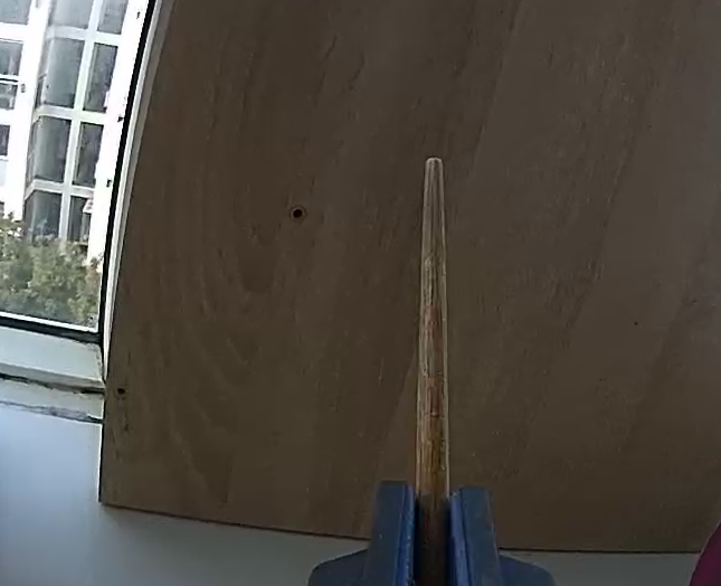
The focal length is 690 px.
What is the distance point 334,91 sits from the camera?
339 millimetres

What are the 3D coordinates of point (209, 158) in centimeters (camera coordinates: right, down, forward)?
(-7.7, -6.9, 34.2)

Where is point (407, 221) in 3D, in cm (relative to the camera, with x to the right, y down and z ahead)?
(2.5, -3.8, 36.8)

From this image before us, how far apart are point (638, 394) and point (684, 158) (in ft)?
0.528

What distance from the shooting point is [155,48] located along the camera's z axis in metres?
0.336

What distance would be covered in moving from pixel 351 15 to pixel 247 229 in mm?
123

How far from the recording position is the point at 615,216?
1.262 feet

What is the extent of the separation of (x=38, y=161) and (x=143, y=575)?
0.946ft

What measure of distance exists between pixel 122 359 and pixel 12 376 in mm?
166

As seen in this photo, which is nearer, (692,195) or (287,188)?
(287,188)

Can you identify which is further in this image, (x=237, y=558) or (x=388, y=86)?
(x=237, y=558)

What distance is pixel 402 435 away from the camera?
16.36 inches

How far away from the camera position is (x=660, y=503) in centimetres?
47.5

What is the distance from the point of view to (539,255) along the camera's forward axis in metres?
0.387

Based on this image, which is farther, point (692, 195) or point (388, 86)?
point (692, 195)

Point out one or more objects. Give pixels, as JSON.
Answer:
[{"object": "wooden chopstick", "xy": [429, 340]}]

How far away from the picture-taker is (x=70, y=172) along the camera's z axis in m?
0.456

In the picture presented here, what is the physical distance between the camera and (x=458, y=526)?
10.3 centimetres
